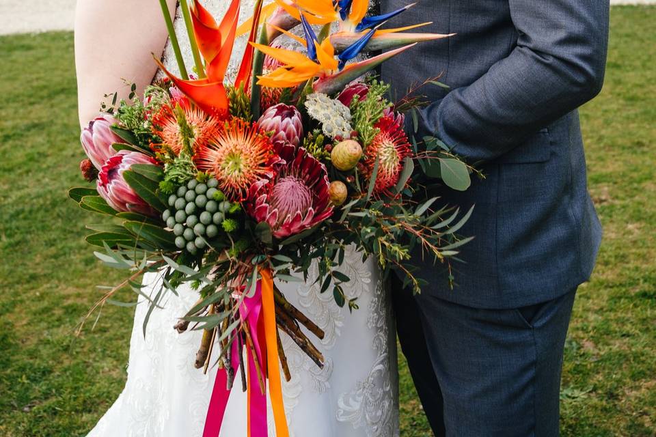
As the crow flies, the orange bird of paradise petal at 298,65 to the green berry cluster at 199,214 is twenty-three centimetres.
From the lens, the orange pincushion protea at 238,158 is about one hundred thirty centimetres away.
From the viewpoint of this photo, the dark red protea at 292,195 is one hundred thirty-two centimetres away.
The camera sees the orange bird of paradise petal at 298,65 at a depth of one hundred thirty-four centimetres.
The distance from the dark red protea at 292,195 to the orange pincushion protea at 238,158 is nine centimetres.
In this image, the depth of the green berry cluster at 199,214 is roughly one hundred thirty-two centimetres.
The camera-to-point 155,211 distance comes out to one hundred thirty-eight centimetres.
